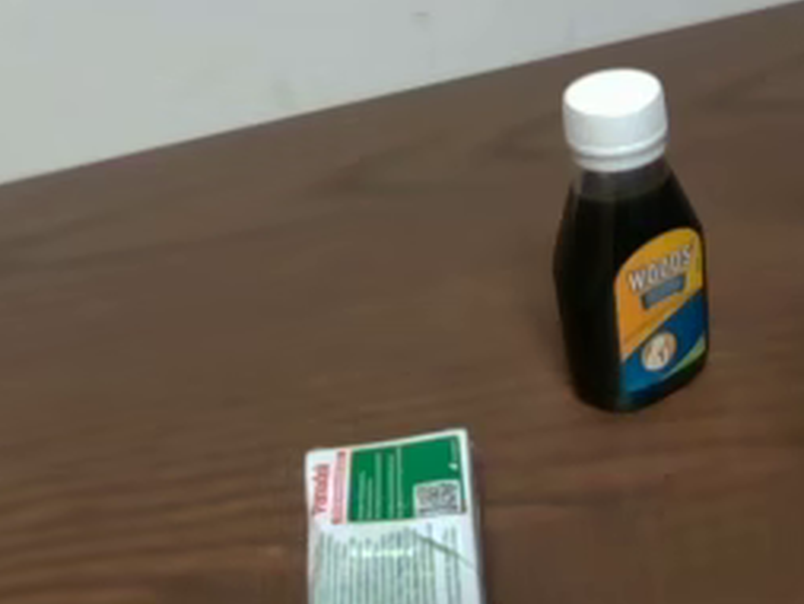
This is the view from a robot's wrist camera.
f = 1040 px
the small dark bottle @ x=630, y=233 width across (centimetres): 4.4
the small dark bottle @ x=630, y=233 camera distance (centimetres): 31.5
